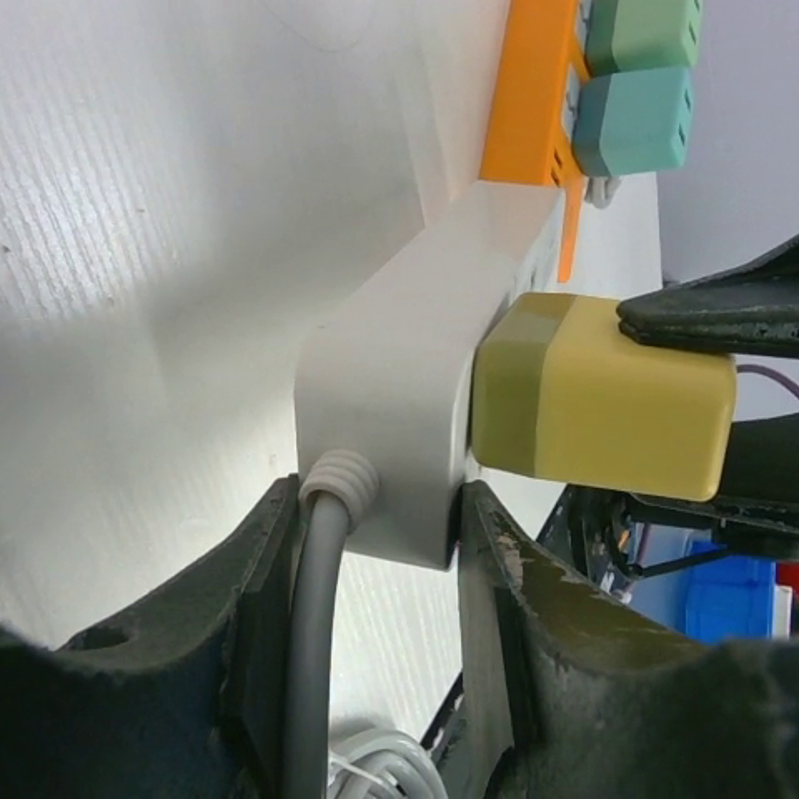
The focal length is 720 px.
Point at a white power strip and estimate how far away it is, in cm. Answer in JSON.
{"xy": [387, 357], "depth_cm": 12.9}
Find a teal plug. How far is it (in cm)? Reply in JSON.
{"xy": [636, 104], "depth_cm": 31.1}
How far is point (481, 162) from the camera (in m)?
0.314
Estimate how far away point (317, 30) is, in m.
0.214
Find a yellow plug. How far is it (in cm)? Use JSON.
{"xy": [601, 411], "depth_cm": 12.6}
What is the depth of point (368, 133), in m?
0.240
